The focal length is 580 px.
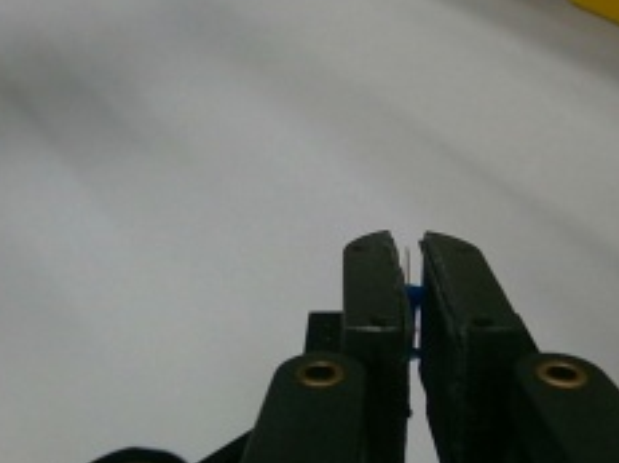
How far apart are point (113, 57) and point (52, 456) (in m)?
0.211

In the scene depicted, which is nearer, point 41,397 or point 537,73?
point 41,397

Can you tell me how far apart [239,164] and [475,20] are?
14.2cm

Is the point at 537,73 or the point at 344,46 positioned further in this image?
the point at 344,46

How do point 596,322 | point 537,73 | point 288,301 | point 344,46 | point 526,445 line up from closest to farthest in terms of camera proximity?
1. point 526,445
2. point 596,322
3. point 288,301
4. point 537,73
5. point 344,46

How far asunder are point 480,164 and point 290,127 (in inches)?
3.33

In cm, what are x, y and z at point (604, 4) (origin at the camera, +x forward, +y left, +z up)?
(26.4, -13.9, 10.7)

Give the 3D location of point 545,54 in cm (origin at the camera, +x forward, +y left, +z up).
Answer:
(26.1, -10.9, 8.1)

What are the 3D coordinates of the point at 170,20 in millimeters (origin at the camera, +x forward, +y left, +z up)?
(332, 76, 117)

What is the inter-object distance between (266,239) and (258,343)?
0.144 ft

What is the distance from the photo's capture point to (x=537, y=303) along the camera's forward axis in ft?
0.600

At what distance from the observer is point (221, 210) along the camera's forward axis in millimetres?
233

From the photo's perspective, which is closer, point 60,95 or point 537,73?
point 537,73

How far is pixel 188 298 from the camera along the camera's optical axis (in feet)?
0.686

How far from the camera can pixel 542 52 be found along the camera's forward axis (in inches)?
10.33

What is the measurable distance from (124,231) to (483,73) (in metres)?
0.169

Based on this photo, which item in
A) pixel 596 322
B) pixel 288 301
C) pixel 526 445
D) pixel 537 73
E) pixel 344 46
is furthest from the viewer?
pixel 344 46

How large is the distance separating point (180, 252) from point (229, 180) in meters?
0.039

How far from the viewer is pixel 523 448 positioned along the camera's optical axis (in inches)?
2.73

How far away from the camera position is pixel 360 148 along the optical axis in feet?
0.794

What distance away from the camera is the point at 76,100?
0.973 ft

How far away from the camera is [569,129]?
0.751ft

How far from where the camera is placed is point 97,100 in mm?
294
